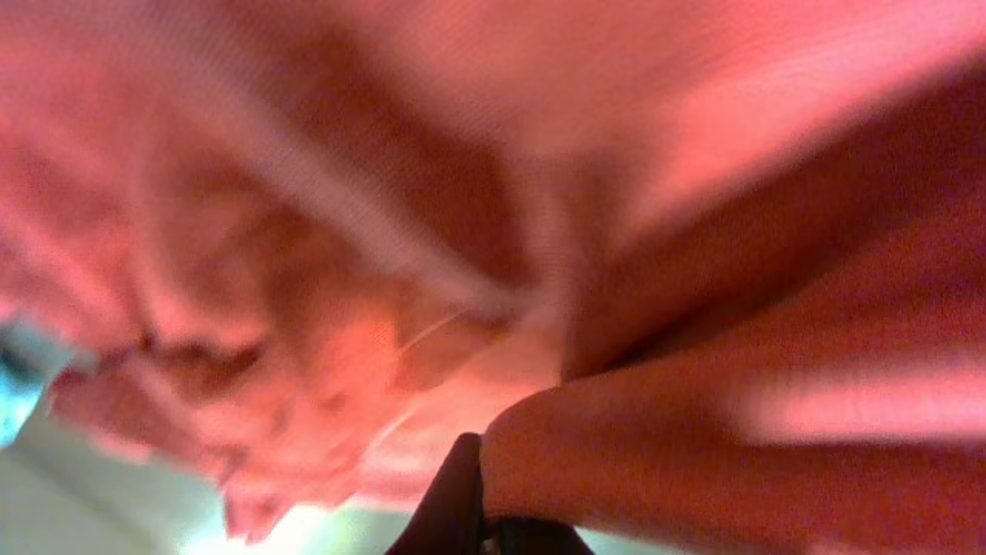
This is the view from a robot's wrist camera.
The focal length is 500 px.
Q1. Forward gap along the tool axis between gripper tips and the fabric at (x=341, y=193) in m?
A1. 0.026

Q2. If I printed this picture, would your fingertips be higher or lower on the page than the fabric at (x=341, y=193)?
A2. lower

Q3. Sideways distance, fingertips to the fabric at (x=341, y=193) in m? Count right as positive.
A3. -0.030

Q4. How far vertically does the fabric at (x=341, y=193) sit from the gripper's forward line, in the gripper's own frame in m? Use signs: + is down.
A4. -0.044

